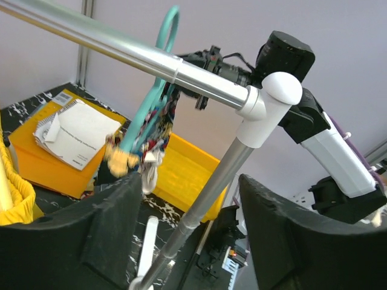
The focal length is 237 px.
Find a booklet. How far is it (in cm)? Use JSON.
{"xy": [75, 133], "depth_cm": 75.5}
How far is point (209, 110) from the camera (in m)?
0.839
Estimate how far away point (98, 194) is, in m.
0.104
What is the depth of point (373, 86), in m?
0.622
